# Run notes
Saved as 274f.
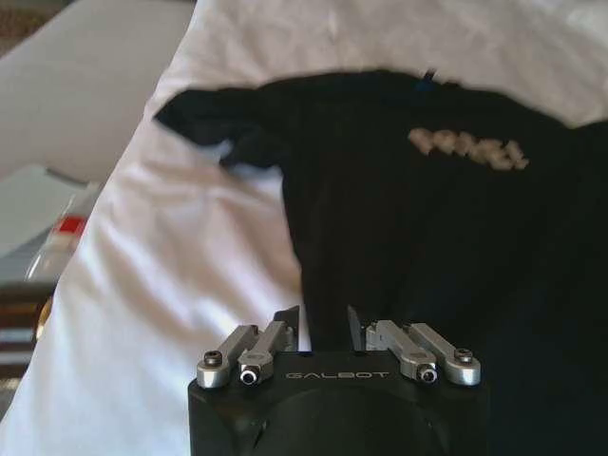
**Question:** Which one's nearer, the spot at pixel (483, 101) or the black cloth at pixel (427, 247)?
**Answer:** Of the spot at pixel (483, 101) and the black cloth at pixel (427, 247), the one in front from the camera's view is the black cloth at pixel (427, 247).

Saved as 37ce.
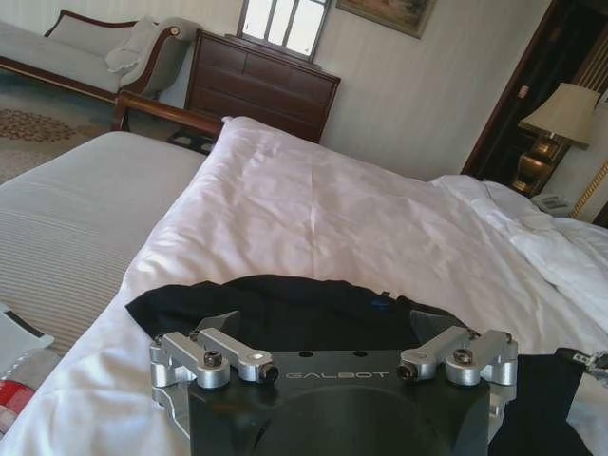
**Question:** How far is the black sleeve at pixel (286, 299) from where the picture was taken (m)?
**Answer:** In camera coordinates, the black sleeve at pixel (286, 299) has a depth of 0.599 m.

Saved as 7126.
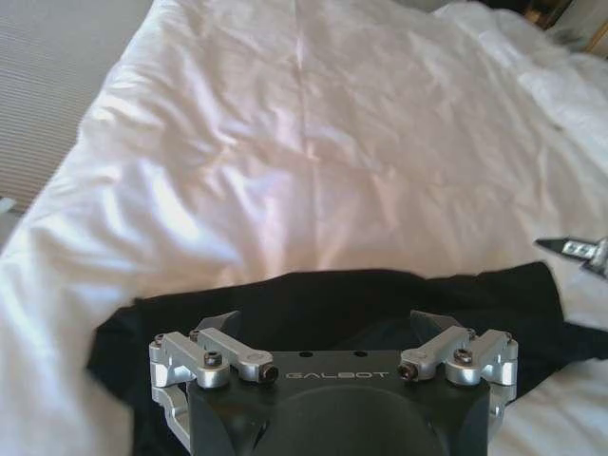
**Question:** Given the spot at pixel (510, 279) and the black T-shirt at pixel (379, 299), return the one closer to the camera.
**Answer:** Of the spot at pixel (510, 279) and the black T-shirt at pixel (379, 299), nearest the camera position is the black T-shirt at pixel (379, 299).

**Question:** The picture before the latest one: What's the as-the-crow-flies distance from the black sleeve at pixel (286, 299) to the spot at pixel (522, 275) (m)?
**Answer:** The vector from the black sleeve at pixel (286, 299) to the spot at pixel (522, 275) has a length of 0.838 m.

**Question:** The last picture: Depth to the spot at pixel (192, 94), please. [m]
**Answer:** Seen from the camera, the spot at pixel (192, 94) lies at a depth of 0.576 m.

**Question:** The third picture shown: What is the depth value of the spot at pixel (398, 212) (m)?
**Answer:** The spot at pixel (398, 212) is at a depth of 0.526 m.

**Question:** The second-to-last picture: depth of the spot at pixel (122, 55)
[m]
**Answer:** The camera is separated from the spot at pixel (122, 55) by 2.858 m.

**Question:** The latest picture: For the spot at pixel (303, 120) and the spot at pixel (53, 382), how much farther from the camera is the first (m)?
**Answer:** The range offset of the spot at pixel (303, 120) beyond the spot at pixel (53, 382) is 0.336 m.

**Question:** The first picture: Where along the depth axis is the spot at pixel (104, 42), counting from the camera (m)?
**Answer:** From where the picture was taken, the spot at pixel (104, 42) is about 1.048 m away.

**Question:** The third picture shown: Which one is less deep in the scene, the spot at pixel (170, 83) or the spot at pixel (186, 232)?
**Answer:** When the spot at pixel (170, 83) and the spot at pixel (186, 232) are compared by distance to the camera, the closer is the spot at pixel (186, 232).

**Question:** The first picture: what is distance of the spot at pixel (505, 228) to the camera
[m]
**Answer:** The camera's distance to the spot at pixel (505, 228) comes out to 0.377 m.

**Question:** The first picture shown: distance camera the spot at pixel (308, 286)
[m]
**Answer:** The camera is separated from the spot at pixel (308, 286) by 0.309 m.

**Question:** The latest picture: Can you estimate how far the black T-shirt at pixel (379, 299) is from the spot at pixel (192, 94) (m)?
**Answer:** As the crow flies, the spot at pixel (192, 94) to the black T-shirt at pixel (379, 299) is 0.421 m.

